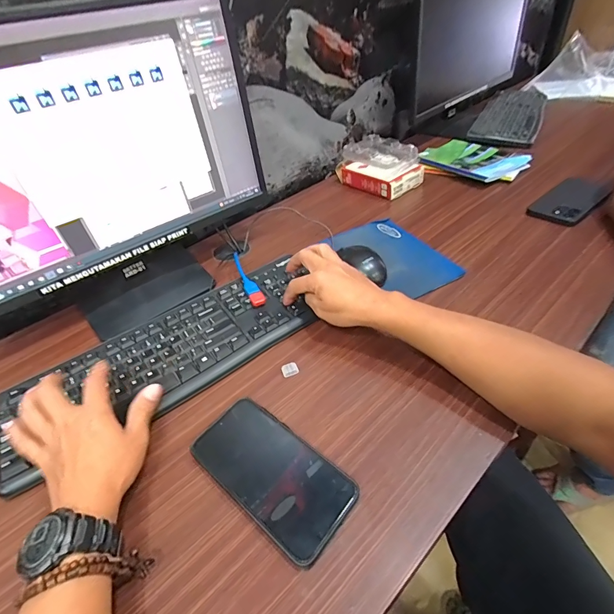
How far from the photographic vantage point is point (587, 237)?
1.877ft

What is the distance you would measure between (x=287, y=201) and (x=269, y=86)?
21.7cm

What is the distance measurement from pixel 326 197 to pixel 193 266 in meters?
0.344

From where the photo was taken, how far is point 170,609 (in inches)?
10.94

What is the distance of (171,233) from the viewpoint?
557 millimetres

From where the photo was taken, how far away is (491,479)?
533 mm

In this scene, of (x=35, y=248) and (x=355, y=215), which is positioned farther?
(x=355, y=215)

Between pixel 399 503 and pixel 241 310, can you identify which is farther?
pixel 241 310

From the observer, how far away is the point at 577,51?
118.8 centimetres

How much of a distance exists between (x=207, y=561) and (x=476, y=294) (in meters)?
0.445

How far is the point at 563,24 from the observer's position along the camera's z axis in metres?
1.275

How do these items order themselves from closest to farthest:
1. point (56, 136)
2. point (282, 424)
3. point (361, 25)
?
1. point (282, 424)
2. point (56, 136)
3. point (361, 25)

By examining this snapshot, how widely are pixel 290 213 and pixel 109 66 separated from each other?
332 millimetres

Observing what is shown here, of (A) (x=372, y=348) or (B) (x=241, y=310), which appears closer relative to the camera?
(A) (x=372, y=348)

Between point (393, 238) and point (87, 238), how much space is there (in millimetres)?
470

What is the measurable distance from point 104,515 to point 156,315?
0.931 ft

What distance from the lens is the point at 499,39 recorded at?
1041mm

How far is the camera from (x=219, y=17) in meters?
0.469

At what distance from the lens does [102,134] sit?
1.478ft

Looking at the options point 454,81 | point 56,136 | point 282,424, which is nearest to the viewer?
point 282,424

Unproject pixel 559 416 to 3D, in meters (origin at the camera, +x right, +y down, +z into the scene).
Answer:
(0.222, 0.096, 0.315)

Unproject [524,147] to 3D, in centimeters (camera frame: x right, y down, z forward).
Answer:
(51.0, -37.4, 84.2)

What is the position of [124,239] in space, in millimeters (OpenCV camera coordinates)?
(-264, -98, 519)
